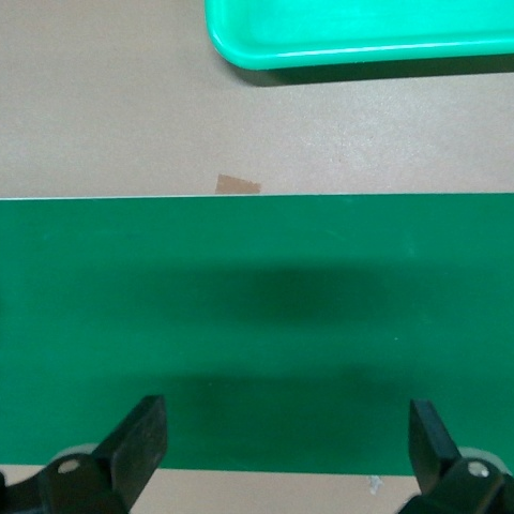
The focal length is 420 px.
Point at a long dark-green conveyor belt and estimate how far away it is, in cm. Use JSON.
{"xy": [288, 320], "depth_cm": 21.1}
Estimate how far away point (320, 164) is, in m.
0.270
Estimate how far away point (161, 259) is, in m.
0.212
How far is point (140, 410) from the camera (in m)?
0.136
